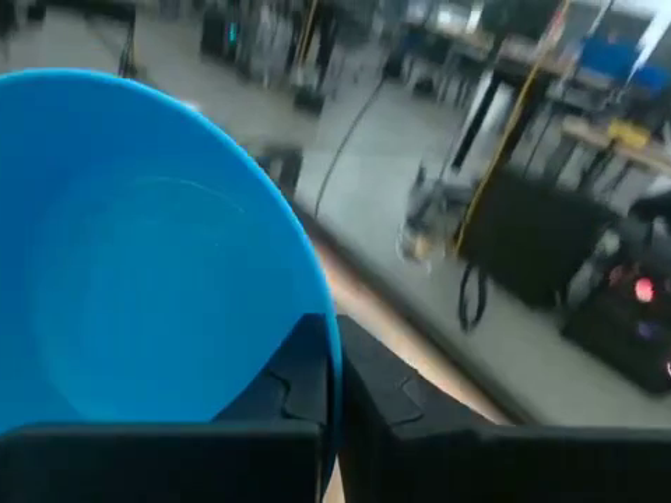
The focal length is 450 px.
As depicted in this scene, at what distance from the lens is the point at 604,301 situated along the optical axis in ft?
8.102

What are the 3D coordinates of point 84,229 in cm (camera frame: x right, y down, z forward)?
(-7.8, -0.7, 13.2)

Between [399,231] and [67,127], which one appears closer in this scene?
[67,127]

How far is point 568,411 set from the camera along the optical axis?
205.8cm

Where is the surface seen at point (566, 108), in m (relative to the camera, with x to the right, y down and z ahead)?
(1.558, -0.972, 3.240)

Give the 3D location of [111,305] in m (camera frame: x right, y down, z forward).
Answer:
(-0.071, 0.017, 0.137)

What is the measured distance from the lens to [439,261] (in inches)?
108.50

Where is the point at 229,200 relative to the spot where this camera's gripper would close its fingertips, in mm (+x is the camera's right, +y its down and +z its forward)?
(-30, -34, 19)

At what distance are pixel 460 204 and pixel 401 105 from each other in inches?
85.18

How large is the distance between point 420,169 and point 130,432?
4043mm

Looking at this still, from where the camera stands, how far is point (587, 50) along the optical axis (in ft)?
10.567

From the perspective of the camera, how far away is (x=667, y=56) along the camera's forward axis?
2972 millimetres

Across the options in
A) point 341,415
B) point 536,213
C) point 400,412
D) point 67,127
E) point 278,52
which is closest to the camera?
point 400,412

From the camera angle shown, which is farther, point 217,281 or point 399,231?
point 399,231

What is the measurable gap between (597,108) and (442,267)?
158.9 cm

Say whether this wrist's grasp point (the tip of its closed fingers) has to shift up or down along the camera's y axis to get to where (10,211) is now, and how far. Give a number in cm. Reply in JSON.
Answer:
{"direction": "up", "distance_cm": 3.1}

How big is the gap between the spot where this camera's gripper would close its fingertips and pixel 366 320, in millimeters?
353

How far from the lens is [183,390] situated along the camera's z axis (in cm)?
13.9

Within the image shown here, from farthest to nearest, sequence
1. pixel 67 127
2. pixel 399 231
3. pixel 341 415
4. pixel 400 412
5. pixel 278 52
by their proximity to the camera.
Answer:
pixel 278 52
pixel 399 231
pixel 67 127
pixel 341 415
pixel 400 412

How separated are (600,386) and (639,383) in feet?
1.040

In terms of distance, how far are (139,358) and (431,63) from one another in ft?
17.442

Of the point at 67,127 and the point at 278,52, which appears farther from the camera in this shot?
the point at 278,52

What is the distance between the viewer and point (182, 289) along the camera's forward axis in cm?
13.6

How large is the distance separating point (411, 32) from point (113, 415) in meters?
5.429

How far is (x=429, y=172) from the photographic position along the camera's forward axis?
3896mm

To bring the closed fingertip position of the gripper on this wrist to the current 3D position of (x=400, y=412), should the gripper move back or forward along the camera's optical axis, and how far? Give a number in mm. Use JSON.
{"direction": "back", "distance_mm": 47}

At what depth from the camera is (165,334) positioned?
0.454 feet
